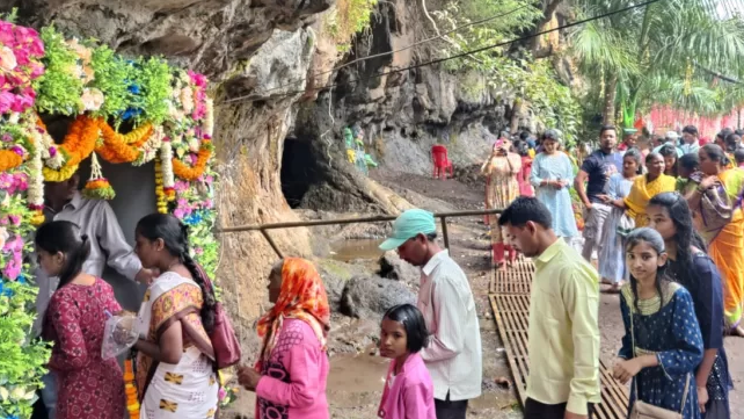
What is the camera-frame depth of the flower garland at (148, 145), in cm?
438.3
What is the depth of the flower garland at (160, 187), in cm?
469.5
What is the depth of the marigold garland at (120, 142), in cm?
406.2
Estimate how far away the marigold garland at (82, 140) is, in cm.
382.0
